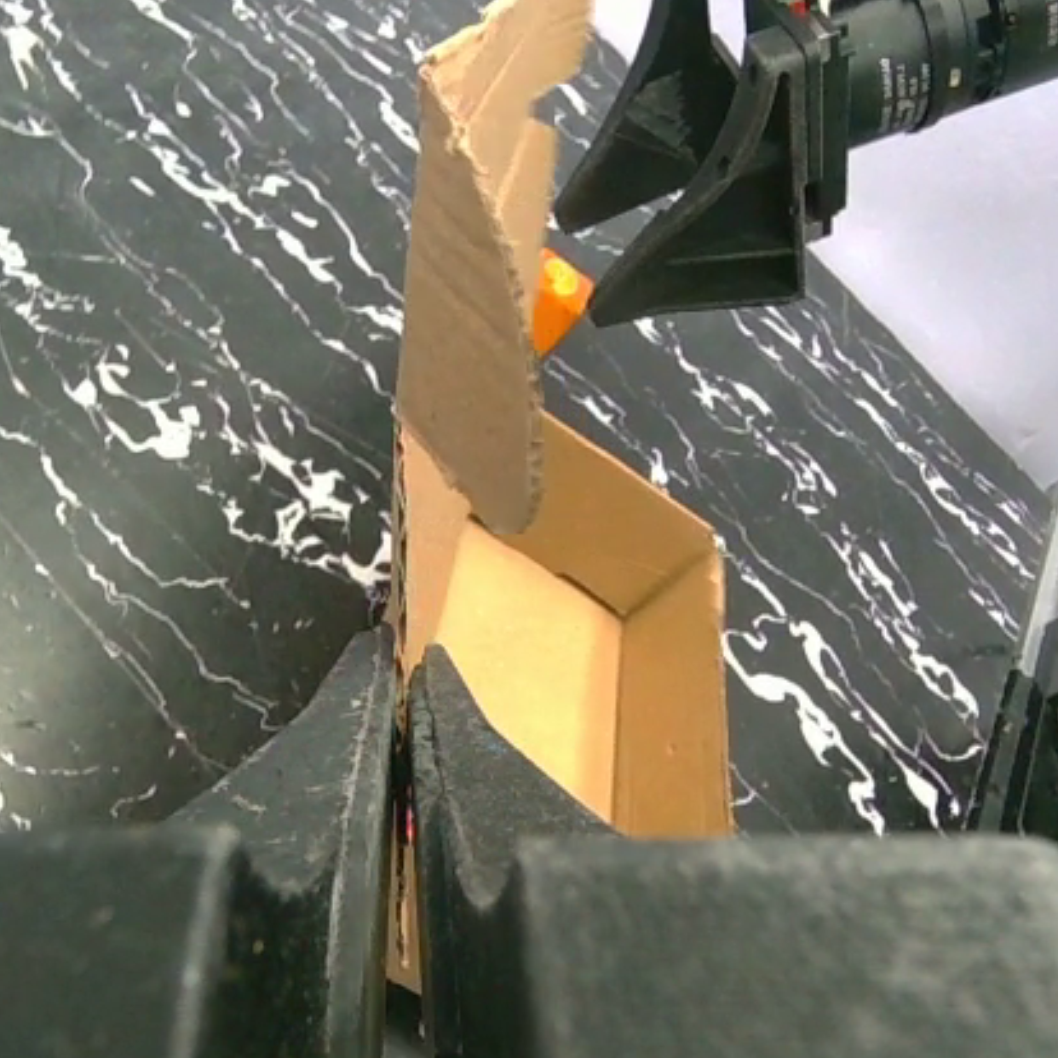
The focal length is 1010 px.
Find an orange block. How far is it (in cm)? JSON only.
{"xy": [566, 290], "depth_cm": 42.7}
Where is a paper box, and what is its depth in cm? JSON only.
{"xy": [566, 583], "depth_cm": 37.1}
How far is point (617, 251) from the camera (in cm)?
53.9
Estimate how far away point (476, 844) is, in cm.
7.5
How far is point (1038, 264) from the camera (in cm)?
65.4
